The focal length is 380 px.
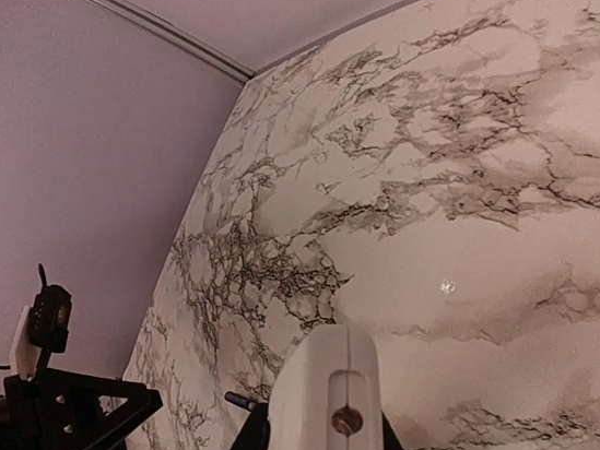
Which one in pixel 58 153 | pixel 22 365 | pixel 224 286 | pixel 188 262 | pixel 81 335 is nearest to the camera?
pixel 22 365

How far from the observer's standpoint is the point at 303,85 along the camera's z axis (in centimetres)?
46.6

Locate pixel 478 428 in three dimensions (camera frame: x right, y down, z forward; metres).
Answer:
(0.082, 0.093, 0.142)

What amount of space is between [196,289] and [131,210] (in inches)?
12.02

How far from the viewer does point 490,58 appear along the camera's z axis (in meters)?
0.220

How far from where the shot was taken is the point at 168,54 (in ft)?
2.284

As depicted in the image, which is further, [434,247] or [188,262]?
[188,262]

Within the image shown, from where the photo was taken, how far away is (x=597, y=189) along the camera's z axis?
0.446ft

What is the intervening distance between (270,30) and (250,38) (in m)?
0.067

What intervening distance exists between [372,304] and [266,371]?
0.119 metres

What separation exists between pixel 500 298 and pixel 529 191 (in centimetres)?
5.7

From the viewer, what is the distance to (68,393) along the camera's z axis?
0.676 ft

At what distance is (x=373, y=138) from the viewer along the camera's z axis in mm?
298

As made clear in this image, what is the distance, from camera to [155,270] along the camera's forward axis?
73.1cm

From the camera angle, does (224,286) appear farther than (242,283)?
Yes

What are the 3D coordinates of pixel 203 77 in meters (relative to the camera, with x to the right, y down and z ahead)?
(-0.204, -0.313, 0.740)

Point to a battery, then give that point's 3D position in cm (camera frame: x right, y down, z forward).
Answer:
(239, 401), at (-5.1, 14.9, 29.3)

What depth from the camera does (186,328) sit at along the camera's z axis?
472 millimetres
